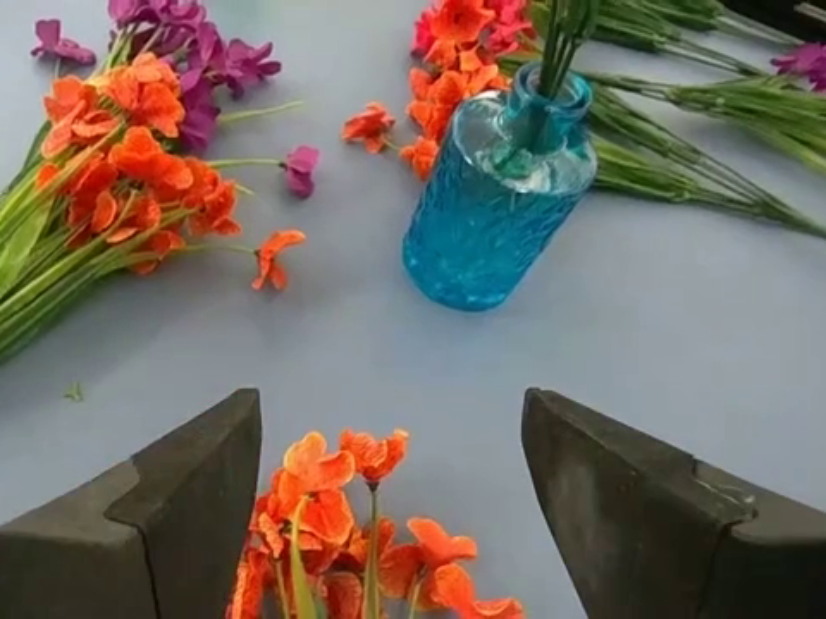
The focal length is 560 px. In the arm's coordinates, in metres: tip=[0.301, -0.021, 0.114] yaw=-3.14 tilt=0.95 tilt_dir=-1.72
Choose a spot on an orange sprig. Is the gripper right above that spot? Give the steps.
Orange sprig: at (348, 542)
Where the gripper would land: (318, 524)
Error right in the picture ≈ 0.013 m
Error up in the picture ≈ -0.003 m
Picture right, in the arm's axes = (cos(yaw), sin(yaw)) = (cos(-3.14), sin(-3.14)) = (-1.000, -0.002)
Picture up, in the arm's axes = (-sin(yaw), cos(yaw)) = (0.002, -1.000)
Move = error right × picture right + error up × picture up = 0.013 × (-1.000, -0.002) + (-0.003) × (0.002, -1.000) = (-0.013, 0.003) m
Goal = tip + move = (0.301, -0.021) + (-0.013, 0.003) = (0.288, -0.018) m
Distance to move = √((-0.013)² + 0.003²) = 0.013 m
Lined up (within 0.02 m)? 0.013 < 0.02, so yes
